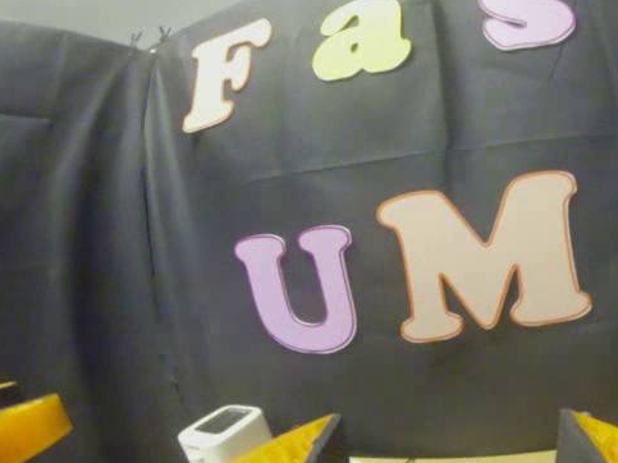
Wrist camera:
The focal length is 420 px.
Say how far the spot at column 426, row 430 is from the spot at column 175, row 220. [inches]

about 32.5 inches

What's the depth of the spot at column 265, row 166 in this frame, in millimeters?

about 898 millimeters

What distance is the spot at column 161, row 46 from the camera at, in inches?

about 44.0 inches

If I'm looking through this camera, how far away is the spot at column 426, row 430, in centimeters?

about 76.2 centimeters

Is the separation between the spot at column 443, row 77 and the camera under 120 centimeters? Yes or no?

yes

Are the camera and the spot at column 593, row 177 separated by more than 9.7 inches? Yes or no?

yes

